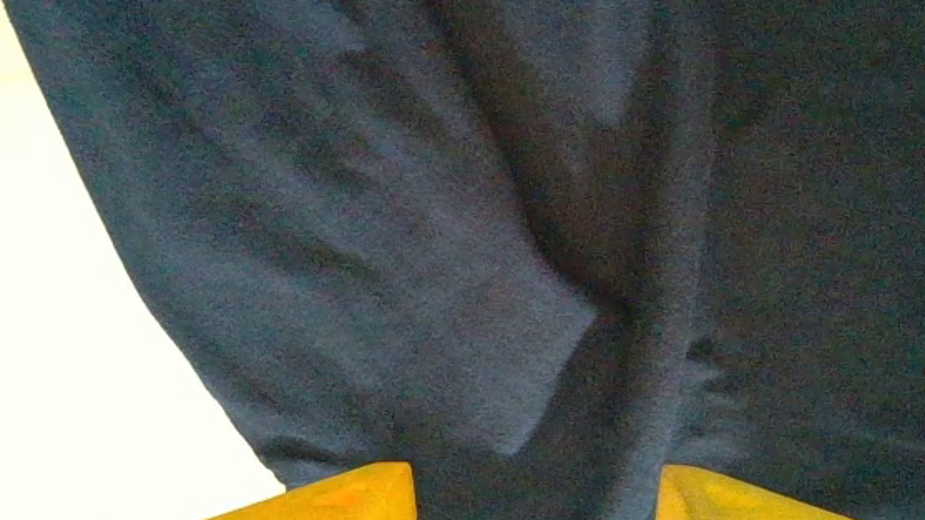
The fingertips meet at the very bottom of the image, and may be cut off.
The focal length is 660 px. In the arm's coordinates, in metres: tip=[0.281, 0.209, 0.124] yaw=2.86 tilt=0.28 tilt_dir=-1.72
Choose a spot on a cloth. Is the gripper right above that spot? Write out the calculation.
Cloth: pixel (540, 183)
Going straight down, the gripper lands at: (549, 306)
Offset right in the picture ~ -0.004 m
Offset up in the picture ~ 0.037 m
Picture right, in the arm's axes = (cos(yaw), sin(yaw)) = (cos(2.86), sin(2.86)) = (-0.961, 0.278)
Picture up, in the arm's axes = (-sin(yaw), cos(yaw)) = (-0.278, -0.961)
Move = offset right * picture right + offset up * picture up = -0.004 * (-0.961, 0.278) + 0.037 * (-0.278, -0.961) = (-0.006, -0.037) m
New position = tip + move = (0.281, 0.209) + (-0.006, -0.037) = (0.275, 0.172) m
Distance to move = sqrt((-0.006)**2 + (-0.037)**2) = 0.037 m
Lined up (within 0.02 m)? 0.037 >= 0.02, so no
